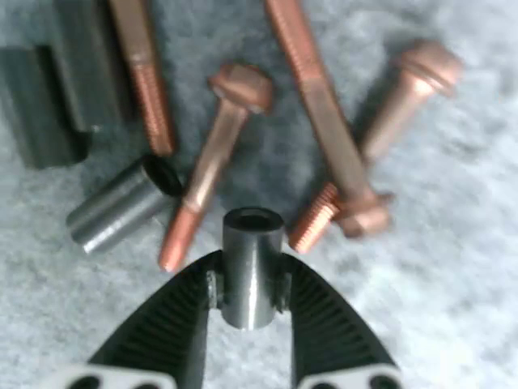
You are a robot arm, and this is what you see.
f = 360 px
What's the span of the sleeve along its longest direction?
Answer: It's 3.8 cm long.
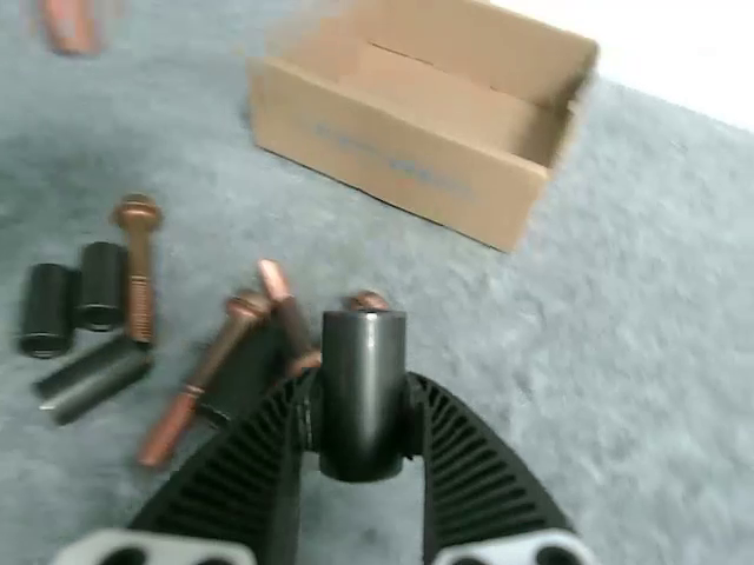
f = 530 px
What's the span of the black sleeve along its longest direction?
Answer: It's 3.8 cm long.
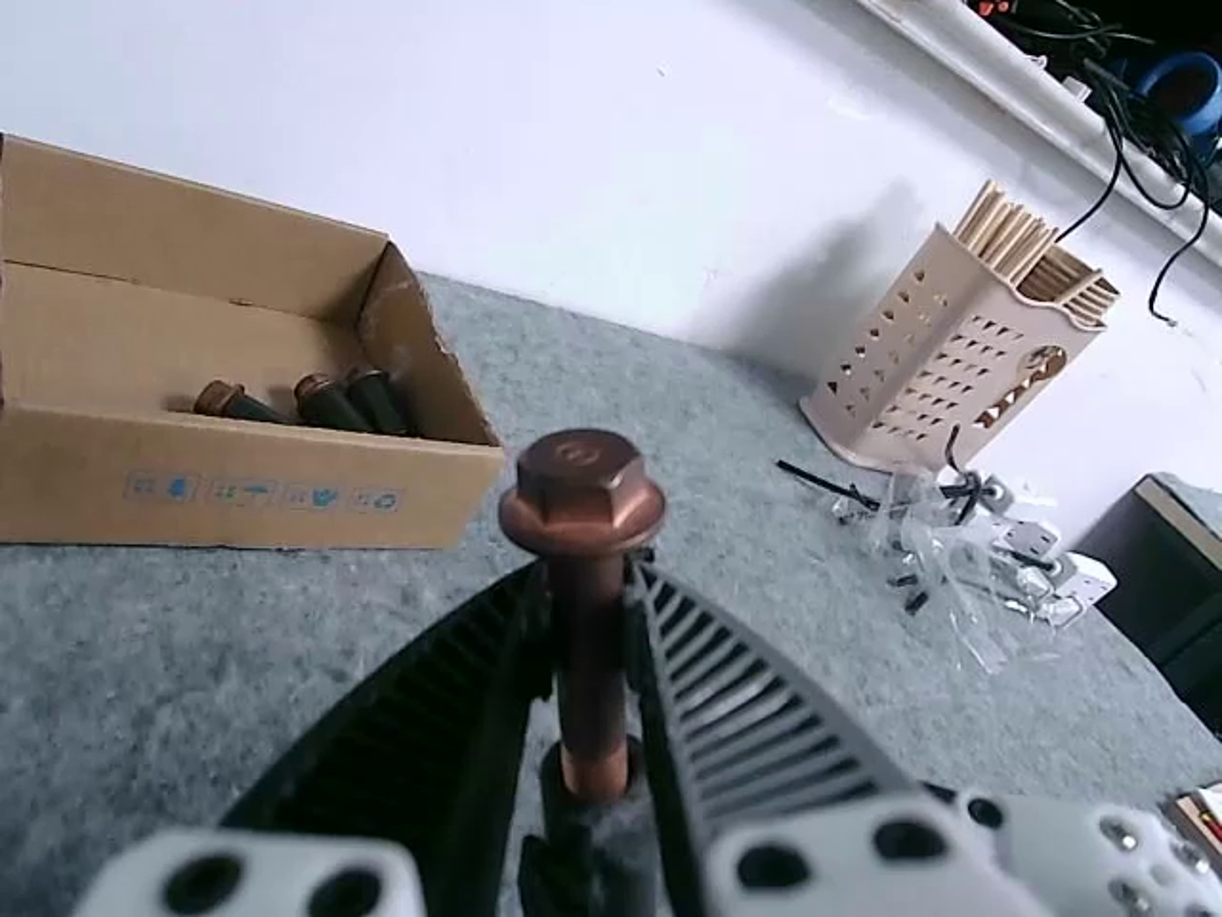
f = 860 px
What's the span of the pale slotted holder along its longest direction?
Answer: It's 22.0 cm long.
